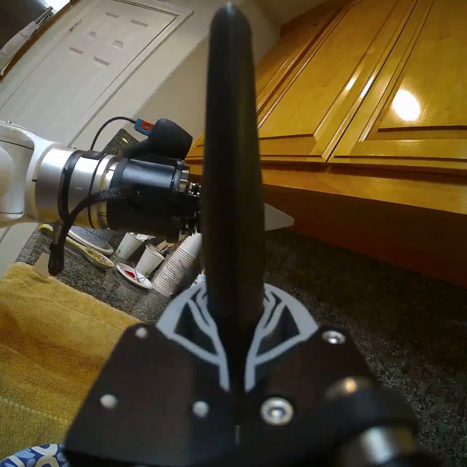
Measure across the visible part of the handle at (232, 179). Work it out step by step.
Real size ≈ 1.9 cm
Opposite edges: (201, 181), (262, 179)
Size in pixels = sqrt((262 - 201)^2 + (181 - 179)^2) = 61 px
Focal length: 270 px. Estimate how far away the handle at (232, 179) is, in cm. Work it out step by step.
Depth = focal length * real size / size in pixels = 270 * 1.9 / 61 = 8.4 cm
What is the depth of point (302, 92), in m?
0.786
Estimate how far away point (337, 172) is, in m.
0.519
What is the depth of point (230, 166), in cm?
8.1
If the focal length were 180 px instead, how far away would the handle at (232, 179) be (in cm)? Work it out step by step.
Depth = focal length * real size / size in pixels = 180 * 1.9 / 61 = 5.6 cm
